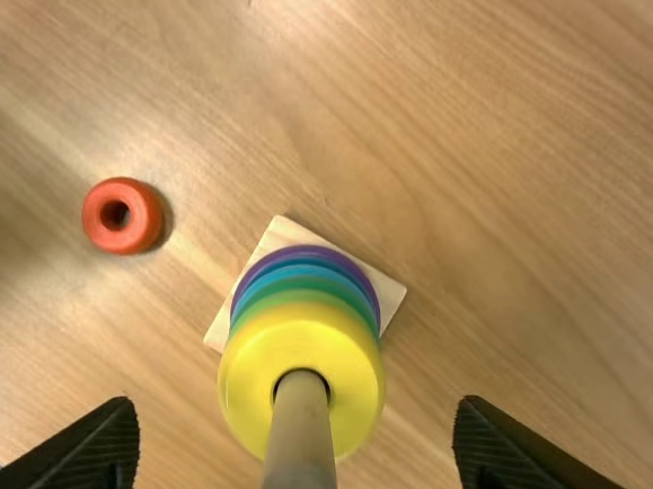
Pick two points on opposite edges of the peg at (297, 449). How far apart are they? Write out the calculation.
True size ≈ 1.5 cm
Endpoints: (267, 449), (332, 449)
Size in pixels = 332 - 267 = 65 px
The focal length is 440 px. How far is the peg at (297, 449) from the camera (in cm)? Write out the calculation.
Distance from the camera = focal length × true size / size in pixels = 440 × 1.5 / 65 = 10.2 cm
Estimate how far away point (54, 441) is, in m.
0.071
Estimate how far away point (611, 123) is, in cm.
24.8
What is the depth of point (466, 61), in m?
0.247
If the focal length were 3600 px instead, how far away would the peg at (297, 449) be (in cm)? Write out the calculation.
Distance from the camera = focal length × true size / size in pixels = 3600 × 1.5 / 65 = 83.1 cm
